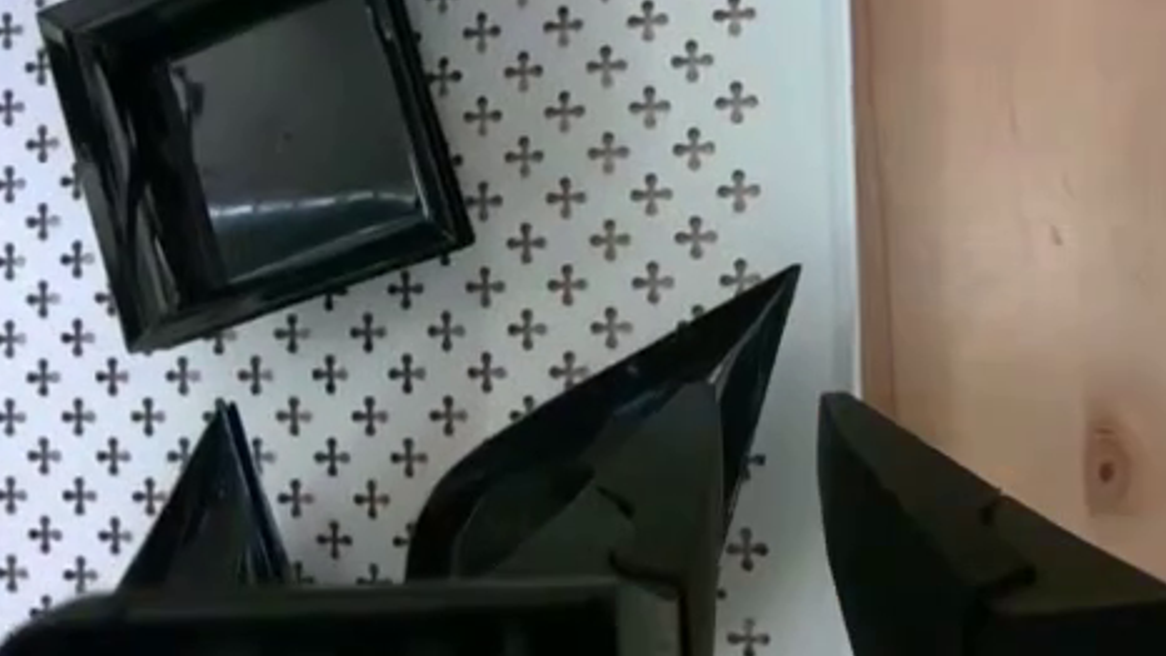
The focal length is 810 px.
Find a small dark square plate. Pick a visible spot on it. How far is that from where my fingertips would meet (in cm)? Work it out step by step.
Where the fingertips would meet: pixel (777, 423), depth ≈ 11.0 cm
Small dark square plate: pixel (236, 66), depth ≈ 14.8 cm
Forward = object depth - fingertip depth = 14.8 - 11.0 = 3.8 cm
Right of the fingertips ≈ -9.6 cm
Down from the fingertips ≈ -5.9 cm
Total distance = sqrt(forward^2 + right^2 + down^2) = sqrt(3.8^2 + (-9.6)^2 + (-5.9)^2) = 11.9 cm
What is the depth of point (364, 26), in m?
0.14
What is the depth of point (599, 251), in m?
0.15
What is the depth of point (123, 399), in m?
0.16
